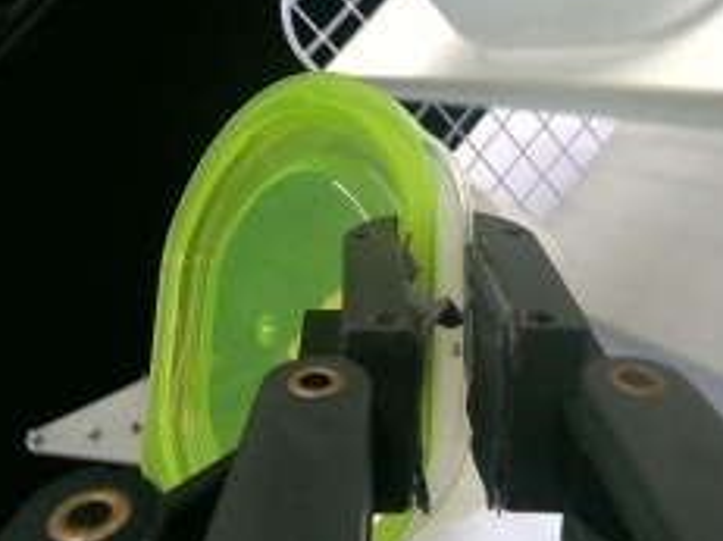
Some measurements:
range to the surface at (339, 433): 2.6 inches
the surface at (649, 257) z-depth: 15.1 inches
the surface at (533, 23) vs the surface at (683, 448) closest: the surface at (683, 448)
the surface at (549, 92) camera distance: 8.3 inches
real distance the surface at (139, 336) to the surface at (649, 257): 40.8 inches
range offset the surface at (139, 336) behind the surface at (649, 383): 46.1 inches
